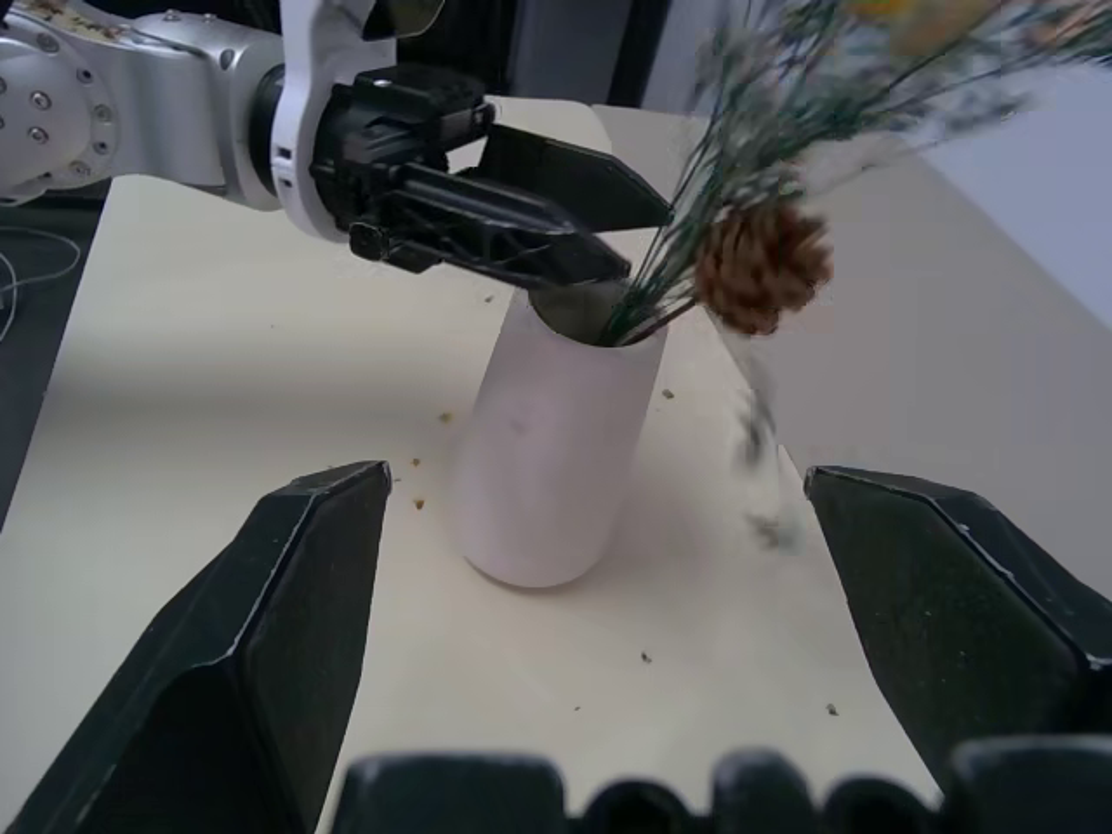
**Question:** What does the pine cone @ [761, 264] measure across? [metres]
**Answer:** 0.038 m

**Question:** I want to know how far the pine cone @ [761, 264] is from the camera. [metres]
**Answer:** 0.213 m

